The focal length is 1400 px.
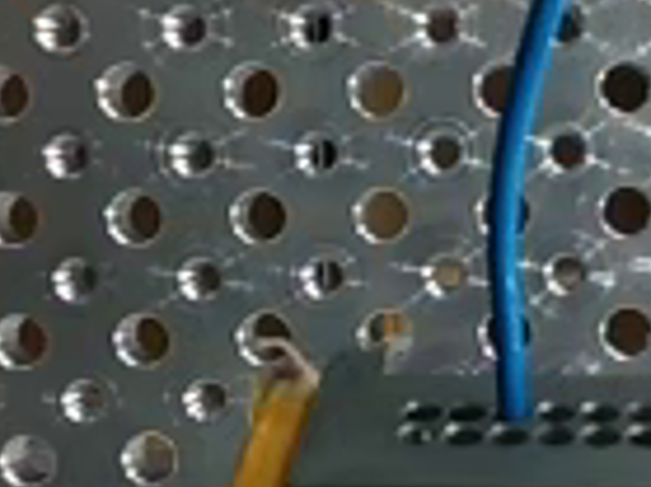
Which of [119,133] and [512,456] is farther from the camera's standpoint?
[119,133]

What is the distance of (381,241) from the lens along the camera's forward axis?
233mm

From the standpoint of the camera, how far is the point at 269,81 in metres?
0.235

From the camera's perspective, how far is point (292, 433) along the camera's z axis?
0.122 m

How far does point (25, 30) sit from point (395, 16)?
0.194ft

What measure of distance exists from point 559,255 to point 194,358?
0.063m

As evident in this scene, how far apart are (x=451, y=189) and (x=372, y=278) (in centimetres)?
2.0

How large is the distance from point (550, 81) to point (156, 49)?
2.50 inches

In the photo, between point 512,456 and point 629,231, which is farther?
point 629,231

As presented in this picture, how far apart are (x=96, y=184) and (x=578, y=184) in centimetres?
7.9

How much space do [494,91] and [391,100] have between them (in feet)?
0.055

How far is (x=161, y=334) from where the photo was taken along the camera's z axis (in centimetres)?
24.0

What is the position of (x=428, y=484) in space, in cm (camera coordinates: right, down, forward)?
(0.8, 1.9, 10.8)

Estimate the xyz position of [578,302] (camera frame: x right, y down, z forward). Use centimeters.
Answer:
(4.1, 0.9, 22.9)

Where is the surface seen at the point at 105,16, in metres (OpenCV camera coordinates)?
(-0.034, -0.036, 0.237)

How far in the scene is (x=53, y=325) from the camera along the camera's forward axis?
241mm

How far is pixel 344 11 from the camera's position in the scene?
0.231 metres

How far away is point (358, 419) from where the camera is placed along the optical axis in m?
0.118

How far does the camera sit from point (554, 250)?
0.751ft

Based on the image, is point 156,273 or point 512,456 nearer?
point 512,456

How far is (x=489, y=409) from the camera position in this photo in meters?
0.116
